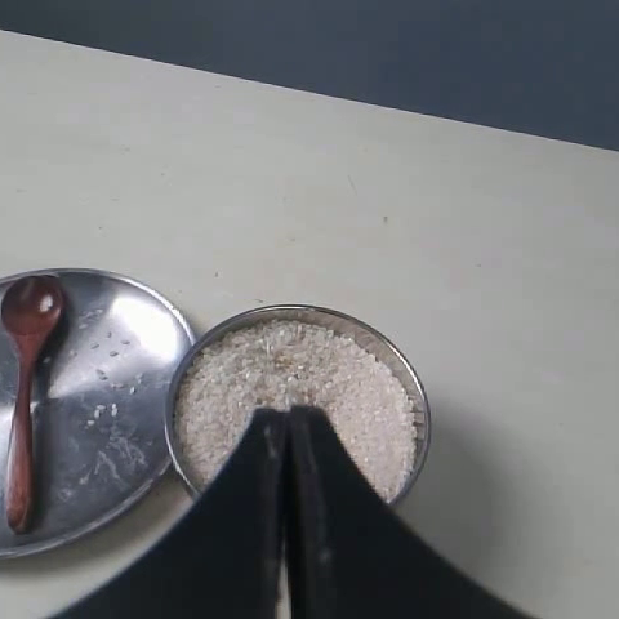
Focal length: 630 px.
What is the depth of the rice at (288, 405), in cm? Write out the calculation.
Physical span ≈ 12.6 cm
Endpoints: (179, 395), (413, 417)
Span in pixels = √((413 − 179)² + (417 − 395)²) = 235 px
Depth = focal length × physical span ÷ span in pixels = 630 × 12.6 ÷ 235 = 33.8 cm
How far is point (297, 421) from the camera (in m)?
0.11
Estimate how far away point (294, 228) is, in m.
0.53
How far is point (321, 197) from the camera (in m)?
0.56
